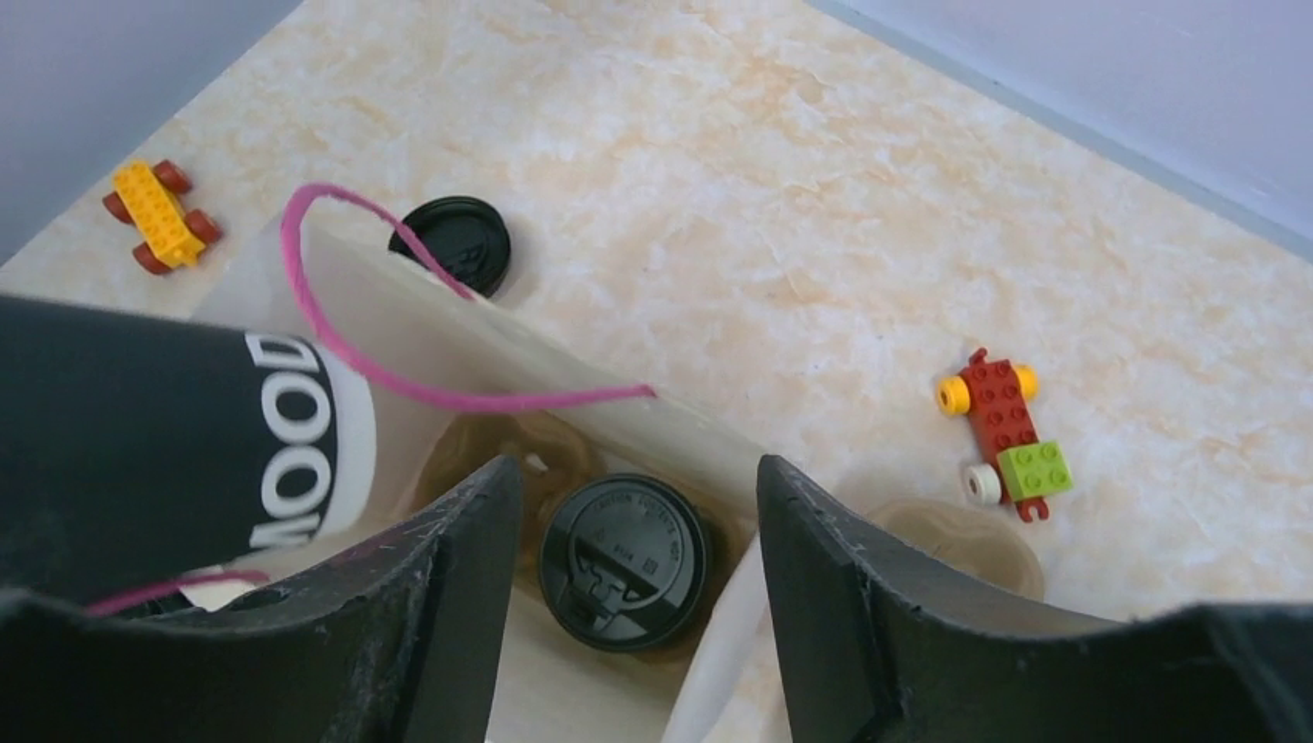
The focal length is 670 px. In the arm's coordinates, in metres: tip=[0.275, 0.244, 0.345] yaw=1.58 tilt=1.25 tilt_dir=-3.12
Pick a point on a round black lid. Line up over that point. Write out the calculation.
Round black lid: pixel (626, 556)
Spot straight below the gripper: (667, 564)
Gap right in the picture ≈ -0.021 m
Gap up in the picture ≈ 0.004 m
Picture right, in the arm's axes = (cos(yaw), sin(yaw)) = (cos(1.58), sin(1.58)) = (-0.009, 1.000)
Picture up, in the arm's axes = (-sin(yaw), cos(yaw)) = (-1.000, -0.009)
Move = gap right * picture right + gap up * picture up = -0.021 * (-0.009, 1.000) + 0.004 * (-1.000, -0.009) = (-0.004, -0.021) m
Goal = tip + move = (0.275, 0.244) + (-0.004, -0.021) = (0.271, 0.223) m
Distance to move = sqrt((-0.004)^2 + (-0.021)^2) = 0.021 m
Already lined up (within 0.02 m)? 0.021 >= 0.02, so no
